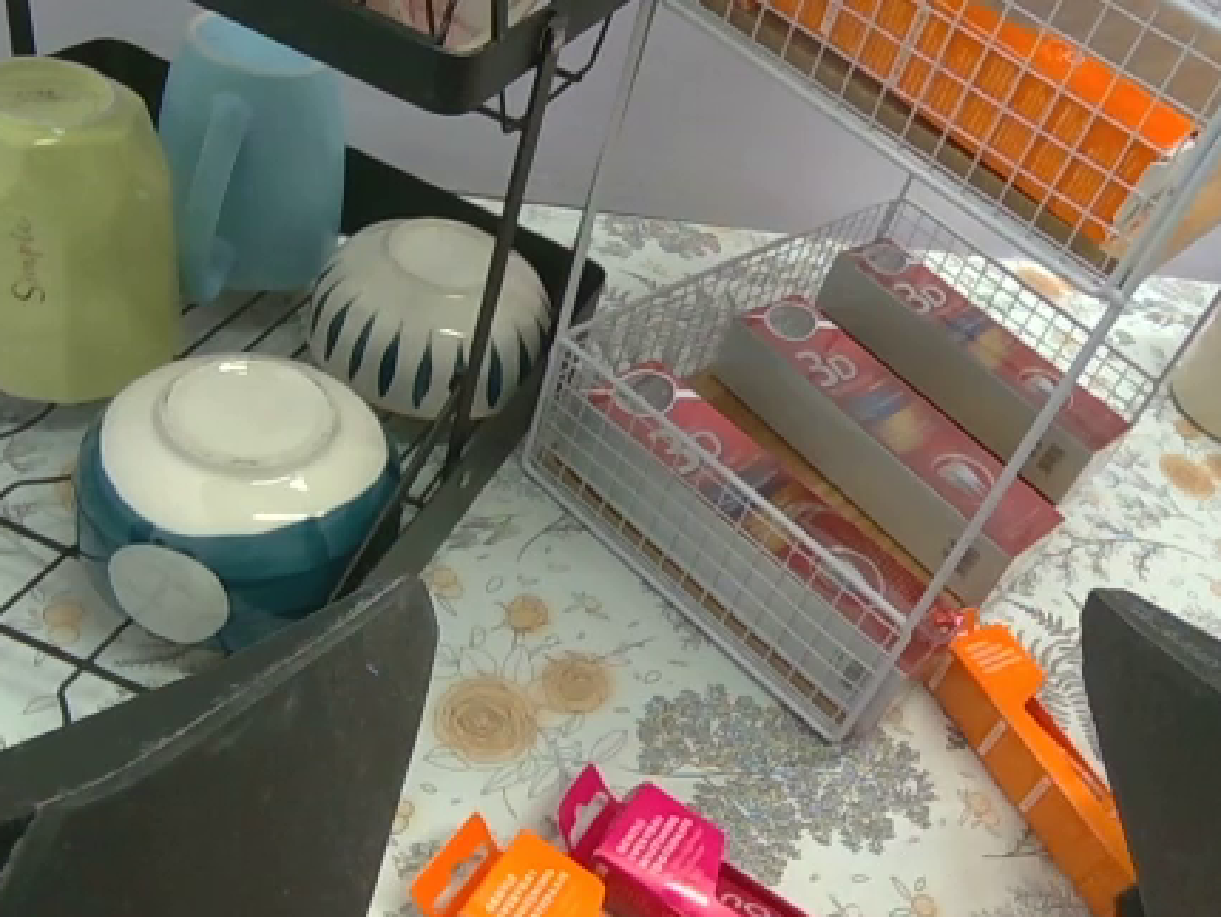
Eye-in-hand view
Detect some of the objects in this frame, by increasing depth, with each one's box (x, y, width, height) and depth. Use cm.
1. teal and white bowl: [77, 355, 321, 295], 36.2 cm
2. white wire rack: [528, 202, 628, 536], 46.0 cm
3. blue mug: [159, 14, 187, 290], 46.9 cm
4. teal and white bowl: [310, 219, 241, 201], 47.5 cm
5. pink box: [588, 361, 369, 312], 51.8 cm
6. pink box: [713, 301, 349, 301], 54.4 cm
7. pink box: [818, 241, 312, 262], 64.5 cm

